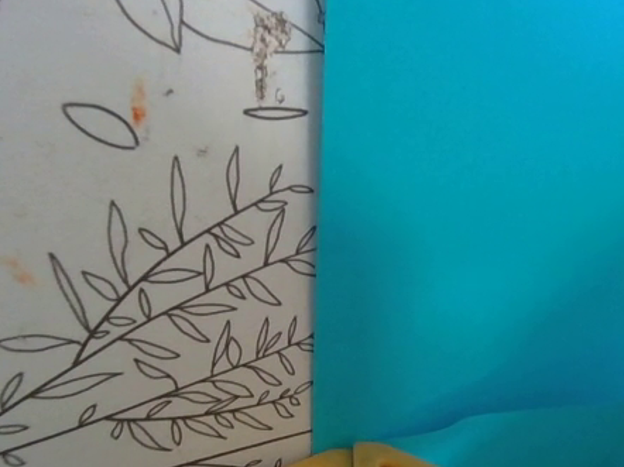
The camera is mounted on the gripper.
How far is it from the sheet at (531, 182) over to point (559, 357)? Answer: 44 mm.
From the camera, how far is the sheet at (531, 182)? Answer: 91 mm.
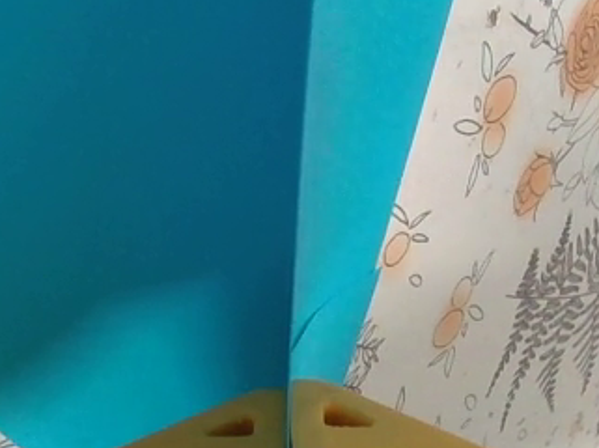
How far is it from the paper at (114, 38) over to point (77, 122)? Answer: 11 mm.
From the camera, how far is the paper at (114, 38)? Answer: 83 mm.
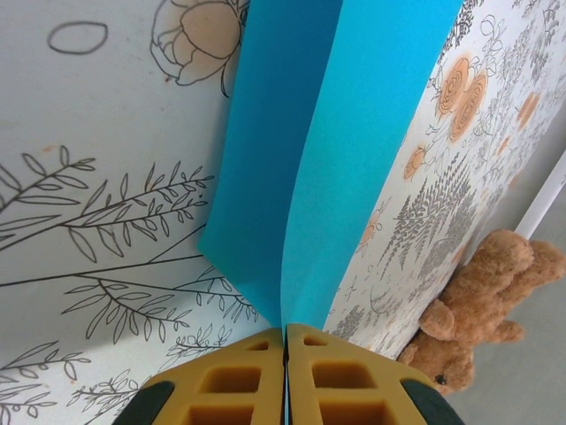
How far is it from the teddy bear at (478, 302) over to point (428, 158)? Answer: 423 mm.
From the camera, how far is point (54, 219)? Answer: 60 mm.
